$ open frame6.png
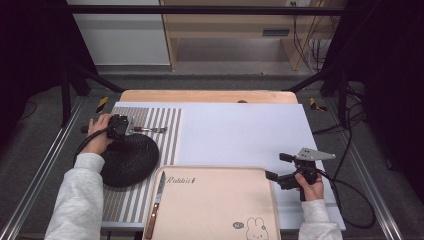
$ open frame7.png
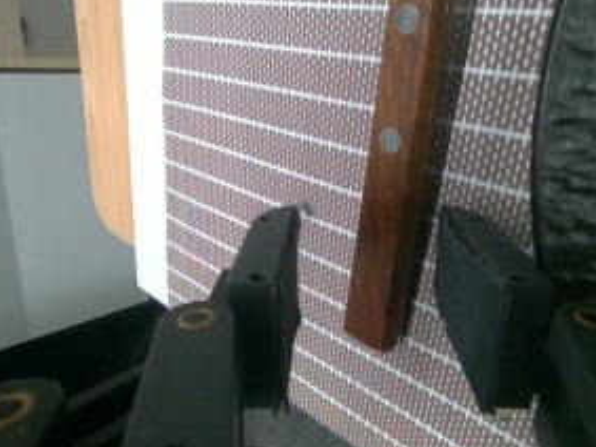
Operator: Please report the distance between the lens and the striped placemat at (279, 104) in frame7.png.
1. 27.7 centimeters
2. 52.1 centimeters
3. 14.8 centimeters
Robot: 3
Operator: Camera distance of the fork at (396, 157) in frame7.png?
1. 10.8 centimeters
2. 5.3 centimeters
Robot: 1
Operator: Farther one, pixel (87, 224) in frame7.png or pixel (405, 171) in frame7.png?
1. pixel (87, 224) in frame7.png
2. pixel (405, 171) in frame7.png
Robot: 1
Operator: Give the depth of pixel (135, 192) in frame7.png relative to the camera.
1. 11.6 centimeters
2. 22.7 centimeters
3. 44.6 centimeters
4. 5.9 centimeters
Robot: 2
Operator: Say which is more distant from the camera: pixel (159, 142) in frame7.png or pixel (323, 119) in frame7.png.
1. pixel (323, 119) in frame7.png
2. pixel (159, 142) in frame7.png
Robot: 2
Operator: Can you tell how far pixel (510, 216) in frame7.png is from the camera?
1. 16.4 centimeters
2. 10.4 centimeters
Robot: 2
